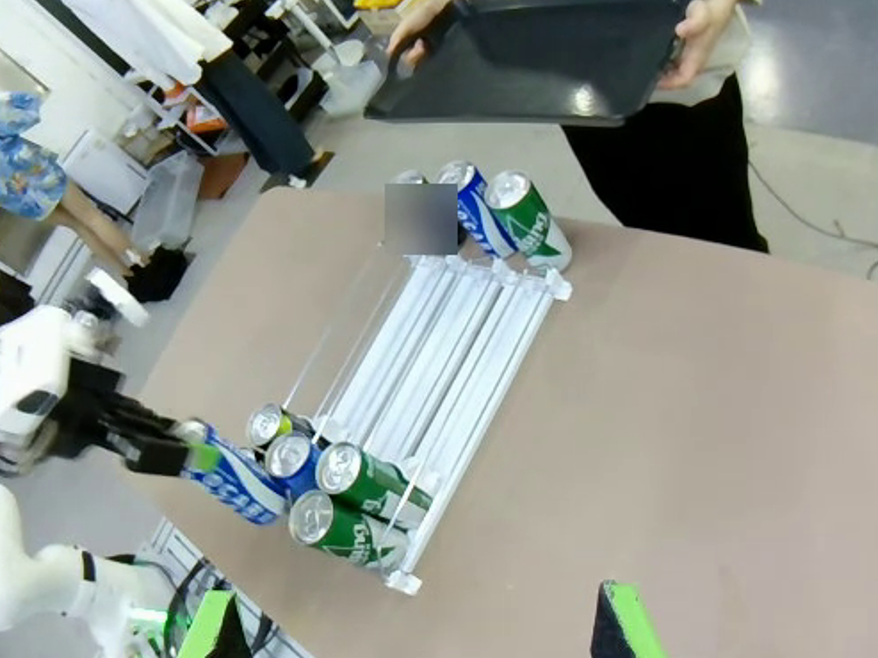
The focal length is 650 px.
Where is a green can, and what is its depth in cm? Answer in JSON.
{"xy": [371, 485], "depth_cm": 59.2}
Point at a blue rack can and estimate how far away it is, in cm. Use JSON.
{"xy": [228, 473], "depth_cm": 56.7}
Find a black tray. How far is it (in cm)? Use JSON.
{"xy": [552, 54], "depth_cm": 62.2}
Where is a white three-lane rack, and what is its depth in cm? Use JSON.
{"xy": [406, 378], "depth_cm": 77.5}
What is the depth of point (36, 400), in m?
0.38
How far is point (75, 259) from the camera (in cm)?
359.9
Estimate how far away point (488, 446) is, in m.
0.68
